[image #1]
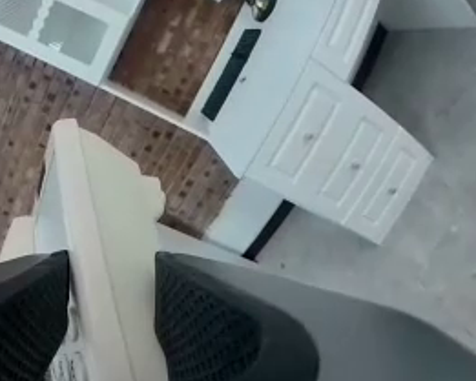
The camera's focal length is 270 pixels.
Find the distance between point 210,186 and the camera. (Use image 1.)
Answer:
around 1.630 m
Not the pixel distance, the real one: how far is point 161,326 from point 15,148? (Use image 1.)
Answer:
around 1.593 m
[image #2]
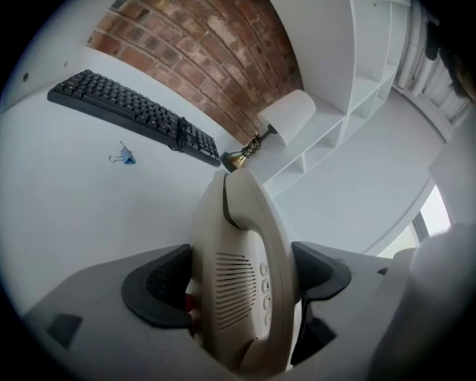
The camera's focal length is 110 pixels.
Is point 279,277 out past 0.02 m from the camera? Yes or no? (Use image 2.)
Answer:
yes
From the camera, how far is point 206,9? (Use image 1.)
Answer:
around 1.199 m
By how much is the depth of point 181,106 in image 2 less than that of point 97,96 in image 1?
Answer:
0.924 m
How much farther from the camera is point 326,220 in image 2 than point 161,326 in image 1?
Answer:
0.569 m
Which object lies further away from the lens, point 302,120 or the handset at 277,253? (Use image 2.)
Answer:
point 302,120
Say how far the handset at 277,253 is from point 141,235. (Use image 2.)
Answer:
around 0.138 m
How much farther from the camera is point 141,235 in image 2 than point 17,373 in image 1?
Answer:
0.037 m
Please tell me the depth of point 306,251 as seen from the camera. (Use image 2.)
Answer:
around 0.064 m
